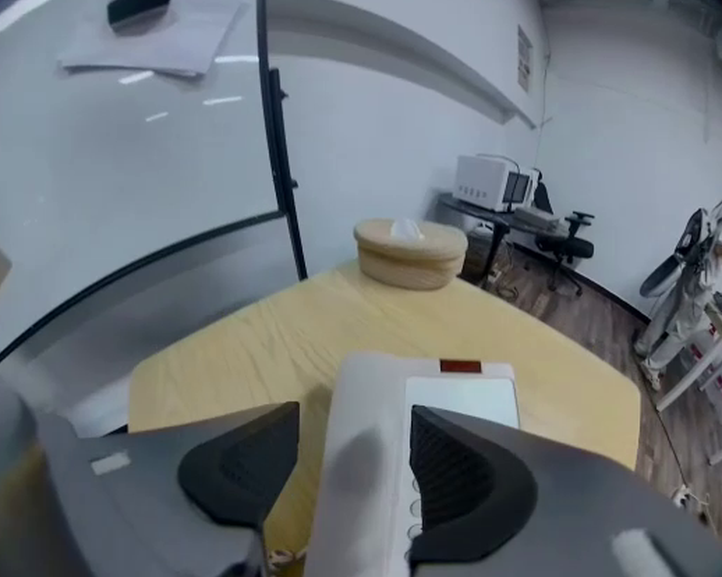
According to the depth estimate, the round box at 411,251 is 33 cm from the camera.
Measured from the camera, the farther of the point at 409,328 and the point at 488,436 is the point at 409,328.
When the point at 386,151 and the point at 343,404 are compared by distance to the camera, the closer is the point at 343,404.
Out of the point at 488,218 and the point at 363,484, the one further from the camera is the point at 488,218.
